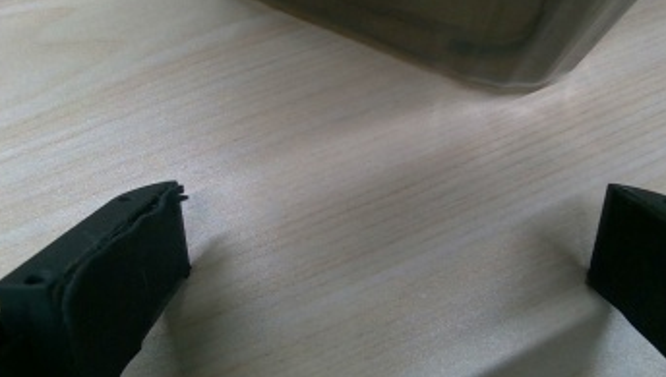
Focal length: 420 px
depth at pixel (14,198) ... 11.1 centimeters
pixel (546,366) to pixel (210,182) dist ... 9.1 centimeters
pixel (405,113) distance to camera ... 11.8 centimeters
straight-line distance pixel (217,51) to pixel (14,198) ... 6.7 centimeters
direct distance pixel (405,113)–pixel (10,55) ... 12.2 centimeters
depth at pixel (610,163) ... 10.9 centimeters
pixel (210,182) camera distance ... 11.1 centimeters
